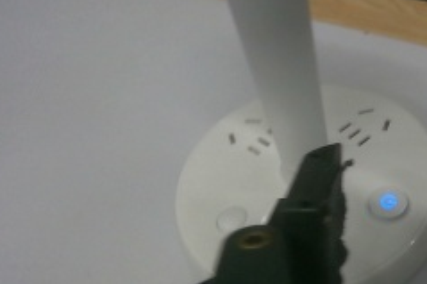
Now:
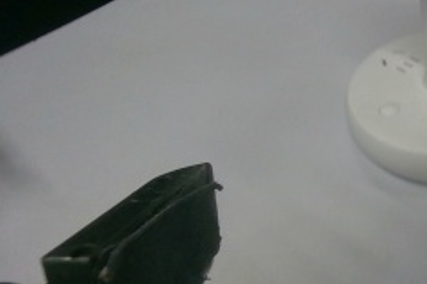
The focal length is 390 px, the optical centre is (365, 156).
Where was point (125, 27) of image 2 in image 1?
out of view
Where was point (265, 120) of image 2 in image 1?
[69, 222]
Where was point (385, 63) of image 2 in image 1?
[232, 140]
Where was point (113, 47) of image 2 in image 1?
out of view
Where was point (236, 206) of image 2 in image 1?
out of view
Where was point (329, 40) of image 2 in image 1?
[176, 90]
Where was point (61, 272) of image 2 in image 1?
on the gripper
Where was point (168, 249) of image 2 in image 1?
on the gripper
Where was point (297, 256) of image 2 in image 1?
out of view
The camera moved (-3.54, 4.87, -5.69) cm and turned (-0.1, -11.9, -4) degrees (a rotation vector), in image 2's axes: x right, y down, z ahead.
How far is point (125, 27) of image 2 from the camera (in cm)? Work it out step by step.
In image 1: out of view, so can't triangulate
Depth by eye ≈ 40.9 cm
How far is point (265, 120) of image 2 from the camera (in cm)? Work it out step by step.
In image 1: (69, 222)
Lens distortion: small
Without the rotation = (69, 222) rotated by (0.1, 11.9, 4) degrees = (177, 198)
Shift in x = 177 − 265 = -88 px
Pixels from centre = 177 − 365 = -188 px
Depth = (focal length × move right − pixels from centre × move ahead) / shift = (390 × (-3.54) − (-188) × (-5.69)) / (-88) = (-1380.6 − 1069.72) / (-88) = -2450.32 / (-88) = 27.8 cm
